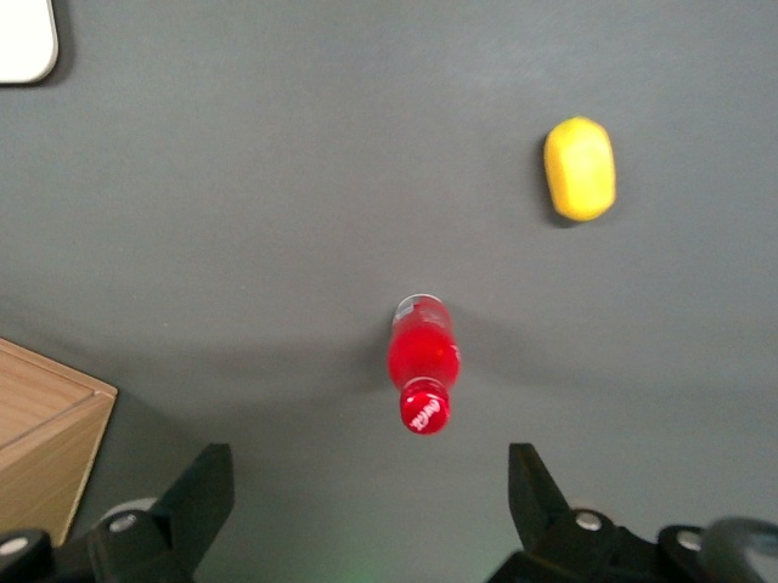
Q: From end to end, how long is the yellow lemon at (579, 168)? In cm, please.
A: 8.5
Q: will need to grip the yellow lemon at (579, 168), how wide is it
In cm, please.
A: 5.4
Q: Farther one, the coke bottle at (422, 362) or the tray at (23, 43)?
A: tray
Q: What's the straight distance from the tray at (23, 43) over to the yellow lemon at (579, 168)? In cm, please.
A: 47.2
